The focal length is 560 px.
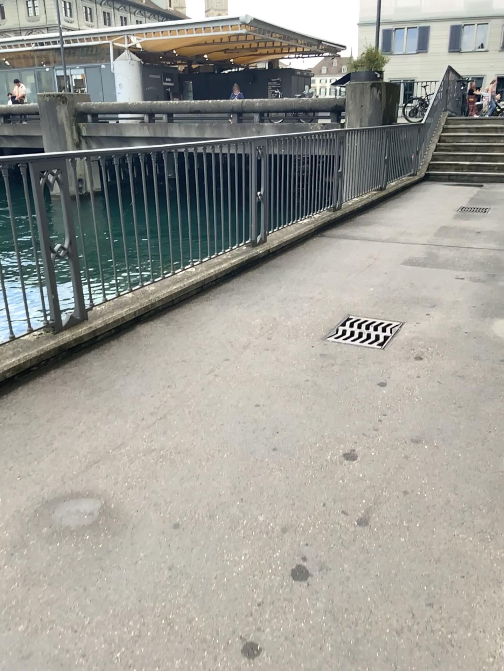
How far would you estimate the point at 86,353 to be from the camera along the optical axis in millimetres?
3387

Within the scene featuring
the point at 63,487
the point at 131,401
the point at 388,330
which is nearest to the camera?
the point at 63,487

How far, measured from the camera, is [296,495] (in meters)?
2.08

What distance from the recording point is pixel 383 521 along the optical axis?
194 centimetres

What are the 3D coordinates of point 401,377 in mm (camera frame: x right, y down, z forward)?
(820, 269, 3045)

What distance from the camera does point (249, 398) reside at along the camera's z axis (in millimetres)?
2824

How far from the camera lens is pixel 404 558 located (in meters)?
1.78

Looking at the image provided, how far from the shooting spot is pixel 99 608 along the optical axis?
1.61 metres

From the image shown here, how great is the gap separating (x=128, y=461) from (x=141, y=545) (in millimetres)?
506

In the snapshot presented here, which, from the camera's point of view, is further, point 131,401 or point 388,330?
point 388,330

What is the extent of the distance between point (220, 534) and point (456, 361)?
1.91 meters

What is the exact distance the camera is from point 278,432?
8.23ft

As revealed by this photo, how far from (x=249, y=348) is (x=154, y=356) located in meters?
0.57

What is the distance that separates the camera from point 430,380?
9.85 ft

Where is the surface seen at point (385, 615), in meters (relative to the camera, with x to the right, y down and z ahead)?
(0.38, 0.81, 1.57)

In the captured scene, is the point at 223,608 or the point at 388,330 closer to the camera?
the point at 223,608

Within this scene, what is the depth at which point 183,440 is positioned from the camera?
8.04 ft

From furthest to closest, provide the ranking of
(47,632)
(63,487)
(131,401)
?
(131,401), (63,487), (47,632)

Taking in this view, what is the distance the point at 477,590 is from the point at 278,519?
26.0 inches

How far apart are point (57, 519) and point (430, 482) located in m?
1.38

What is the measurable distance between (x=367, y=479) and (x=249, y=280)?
9.59ft

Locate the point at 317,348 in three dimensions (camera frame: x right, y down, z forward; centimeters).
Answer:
(41, 13, 344)
